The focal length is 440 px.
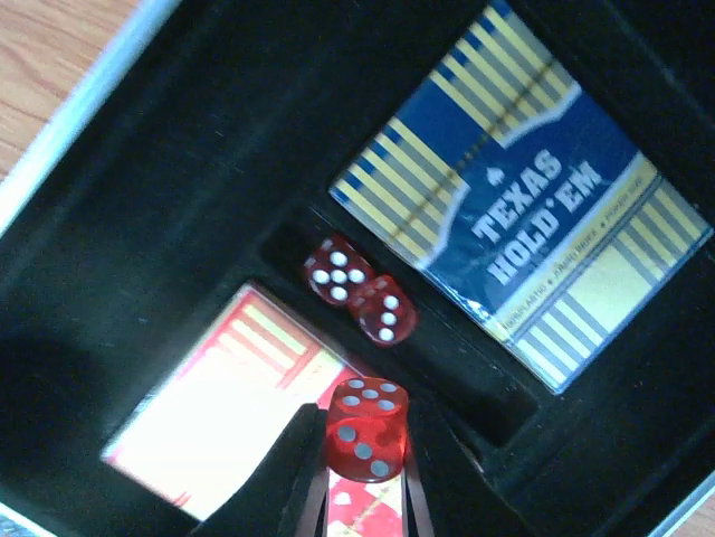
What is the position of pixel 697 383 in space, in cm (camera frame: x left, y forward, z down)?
(-11.9, 15.2, 4.1)

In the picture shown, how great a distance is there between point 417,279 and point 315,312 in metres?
0.032

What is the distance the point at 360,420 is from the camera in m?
0.082

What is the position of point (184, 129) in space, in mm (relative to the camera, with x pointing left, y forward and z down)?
(50, 126, -40)

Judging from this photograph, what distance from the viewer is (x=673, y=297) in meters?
0.151

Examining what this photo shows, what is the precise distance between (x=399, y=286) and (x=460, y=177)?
0.037 meters

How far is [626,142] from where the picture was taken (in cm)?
11.8

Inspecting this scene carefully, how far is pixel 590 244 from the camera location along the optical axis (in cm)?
12.1

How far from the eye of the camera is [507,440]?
14.0 cm

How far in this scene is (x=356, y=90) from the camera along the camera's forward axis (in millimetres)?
128

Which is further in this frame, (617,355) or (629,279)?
(617,355)

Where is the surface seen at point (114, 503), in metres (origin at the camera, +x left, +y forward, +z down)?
(0.071, 0.126, 0.069)

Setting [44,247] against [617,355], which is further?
[617,355]

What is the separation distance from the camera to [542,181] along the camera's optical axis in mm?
117

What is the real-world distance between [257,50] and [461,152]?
6.5 centimetres

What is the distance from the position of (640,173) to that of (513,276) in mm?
45

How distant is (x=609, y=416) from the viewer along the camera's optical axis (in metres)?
0.155

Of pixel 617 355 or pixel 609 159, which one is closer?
pixel 609 159

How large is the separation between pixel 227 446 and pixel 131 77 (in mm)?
99

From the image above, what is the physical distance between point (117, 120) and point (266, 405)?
0.279ft

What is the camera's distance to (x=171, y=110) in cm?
12.4

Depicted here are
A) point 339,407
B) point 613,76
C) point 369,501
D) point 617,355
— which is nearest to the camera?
point 339,407

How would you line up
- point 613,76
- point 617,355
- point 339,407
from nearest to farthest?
point 339,407 → point 613,76 → point 617,355
